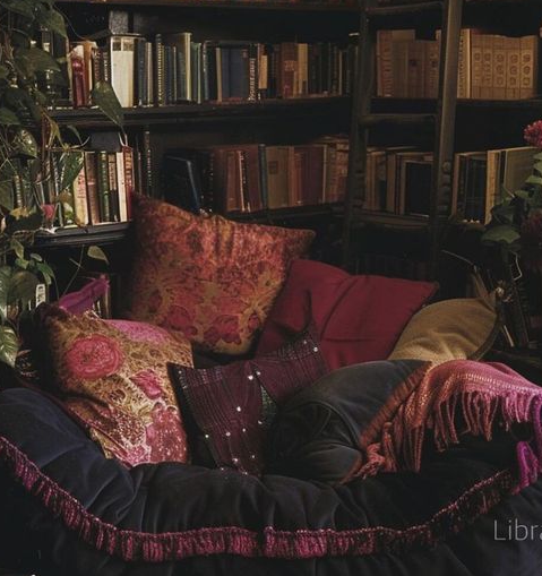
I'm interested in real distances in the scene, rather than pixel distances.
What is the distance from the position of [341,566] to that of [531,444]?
1.83 feet

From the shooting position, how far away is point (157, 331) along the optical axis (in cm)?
327

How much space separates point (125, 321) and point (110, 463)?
593 mm

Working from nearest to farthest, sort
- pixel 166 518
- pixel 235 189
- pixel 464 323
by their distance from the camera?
pixel 166 518 < pixel 464 323 < pixel 235 189

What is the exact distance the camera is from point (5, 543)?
8.80 ft

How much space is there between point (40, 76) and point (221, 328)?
940 mm

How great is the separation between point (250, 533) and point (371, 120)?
179cm

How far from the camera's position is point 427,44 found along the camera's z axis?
3.83 meters

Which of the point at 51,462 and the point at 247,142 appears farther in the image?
the point at 247,142

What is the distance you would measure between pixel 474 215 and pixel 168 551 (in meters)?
1.64

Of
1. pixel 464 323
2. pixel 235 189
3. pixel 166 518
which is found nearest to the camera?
pixel 166 518

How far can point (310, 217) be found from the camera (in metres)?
4.14

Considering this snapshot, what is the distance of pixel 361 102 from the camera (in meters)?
3.98

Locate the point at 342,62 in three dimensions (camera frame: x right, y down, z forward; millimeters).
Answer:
(268, -847, 4101)

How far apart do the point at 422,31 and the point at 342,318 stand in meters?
1.29

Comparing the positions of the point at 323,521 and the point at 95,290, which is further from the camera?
the point at 95,290

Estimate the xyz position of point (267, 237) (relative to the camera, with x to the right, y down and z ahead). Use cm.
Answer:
(-1, -17, 356)

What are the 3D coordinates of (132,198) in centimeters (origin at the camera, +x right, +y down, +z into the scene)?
(-46, -29, 361)

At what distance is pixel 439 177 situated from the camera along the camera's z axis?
3685 mm

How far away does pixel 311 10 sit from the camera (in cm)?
395

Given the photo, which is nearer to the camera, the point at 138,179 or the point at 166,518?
the point at 166,518

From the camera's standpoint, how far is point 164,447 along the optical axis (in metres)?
3.01

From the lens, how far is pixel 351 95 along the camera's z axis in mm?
4130
